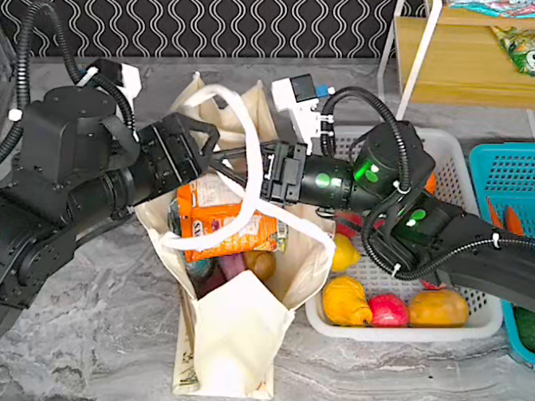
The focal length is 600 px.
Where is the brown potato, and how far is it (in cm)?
(263, 262), 85.7 cm
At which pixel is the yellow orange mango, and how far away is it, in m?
(427, 308), 0.843 m
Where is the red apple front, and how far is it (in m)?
(387, 310), 0.832 m
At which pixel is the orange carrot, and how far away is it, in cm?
(512, 222), 98.0 cm
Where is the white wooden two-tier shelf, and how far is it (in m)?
(513, 63), 0.992 m
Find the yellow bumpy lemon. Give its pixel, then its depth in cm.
(345, 303), 84.5 cm
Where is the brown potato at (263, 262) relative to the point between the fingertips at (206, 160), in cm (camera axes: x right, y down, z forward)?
6.4, 15.9, 19.7
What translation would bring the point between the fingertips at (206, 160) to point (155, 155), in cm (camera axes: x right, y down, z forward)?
-3.9, -1.1, -10.0
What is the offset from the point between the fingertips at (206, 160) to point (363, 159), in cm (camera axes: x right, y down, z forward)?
16.0, -0.6, -7.9
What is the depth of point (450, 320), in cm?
83.8
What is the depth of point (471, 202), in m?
0.902
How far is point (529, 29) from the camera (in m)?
1.007
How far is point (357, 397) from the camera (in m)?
0.829
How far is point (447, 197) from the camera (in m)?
0.961
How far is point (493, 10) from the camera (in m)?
0.807
